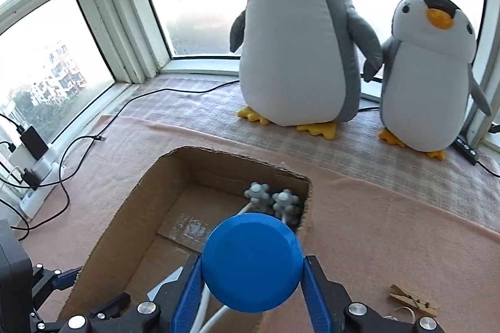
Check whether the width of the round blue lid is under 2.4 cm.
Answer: nope
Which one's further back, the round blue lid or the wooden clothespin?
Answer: wooden clothespin
